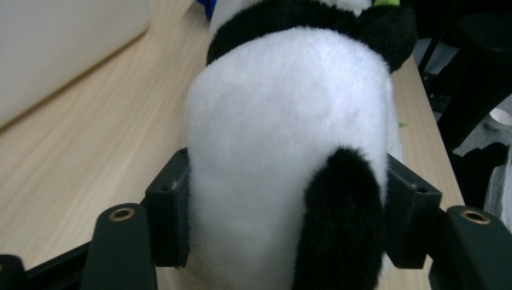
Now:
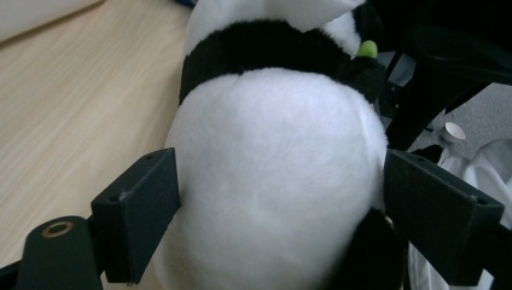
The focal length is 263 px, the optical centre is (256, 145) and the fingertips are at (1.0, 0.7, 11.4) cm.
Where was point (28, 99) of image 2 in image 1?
[92, 141]
